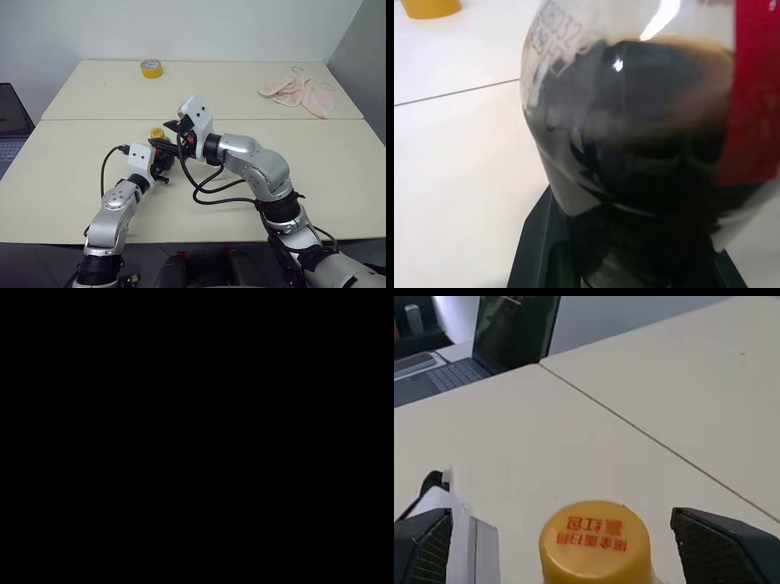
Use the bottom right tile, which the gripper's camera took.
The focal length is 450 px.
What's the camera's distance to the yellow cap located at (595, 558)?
Around 10.4cm.
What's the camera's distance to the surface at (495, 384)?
Around 57.1cm.
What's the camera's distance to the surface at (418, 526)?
Around 8.3cm.
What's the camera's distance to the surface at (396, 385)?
Around 96.3cm.
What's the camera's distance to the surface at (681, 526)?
Around 10.2cm.
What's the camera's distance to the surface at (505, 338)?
Around 95.2cm.
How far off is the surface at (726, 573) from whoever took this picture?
8.2cm, roughly.
